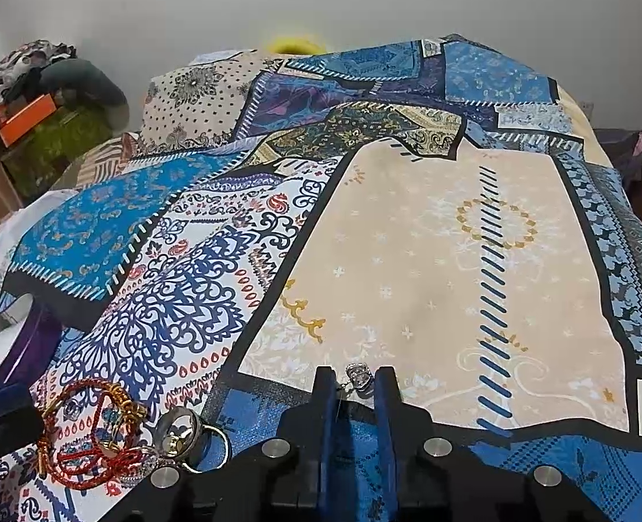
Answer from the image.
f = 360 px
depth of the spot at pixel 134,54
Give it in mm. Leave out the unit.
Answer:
1280
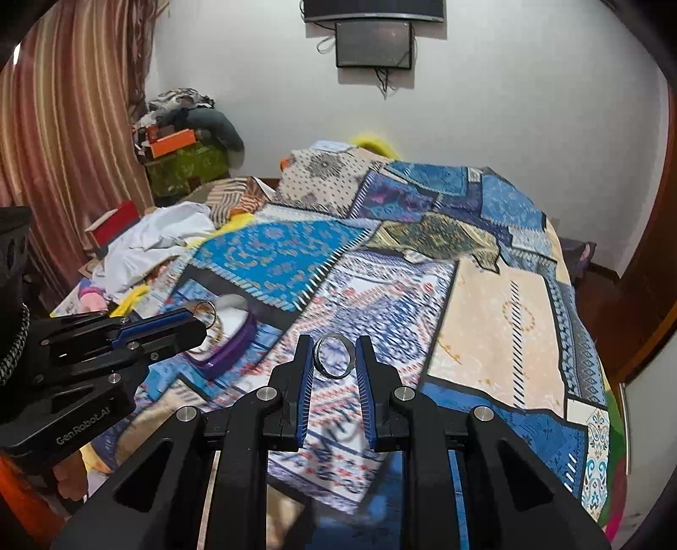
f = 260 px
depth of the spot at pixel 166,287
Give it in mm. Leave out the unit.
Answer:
373
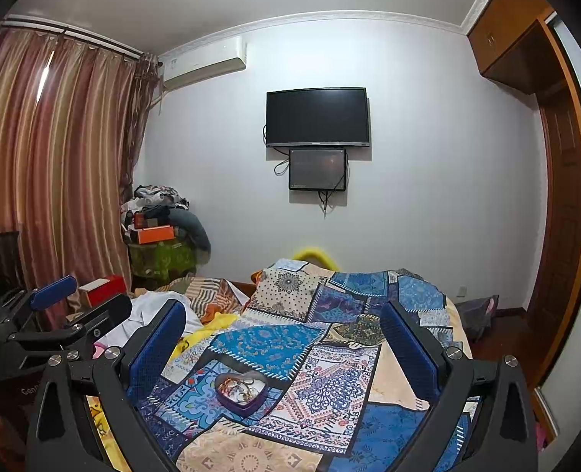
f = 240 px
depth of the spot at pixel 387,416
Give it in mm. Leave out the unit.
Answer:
268
